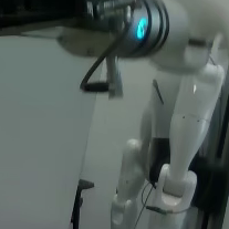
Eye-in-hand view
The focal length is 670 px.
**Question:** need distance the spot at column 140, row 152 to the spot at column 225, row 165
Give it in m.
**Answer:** 0.34

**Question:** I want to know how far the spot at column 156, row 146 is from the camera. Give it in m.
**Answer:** 2.07

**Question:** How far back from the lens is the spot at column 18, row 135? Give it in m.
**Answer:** 0.83

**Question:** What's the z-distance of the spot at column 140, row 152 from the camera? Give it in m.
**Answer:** 2.26

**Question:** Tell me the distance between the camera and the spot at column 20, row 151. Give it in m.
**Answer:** 0.84

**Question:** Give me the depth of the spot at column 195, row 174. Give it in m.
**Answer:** 1.89

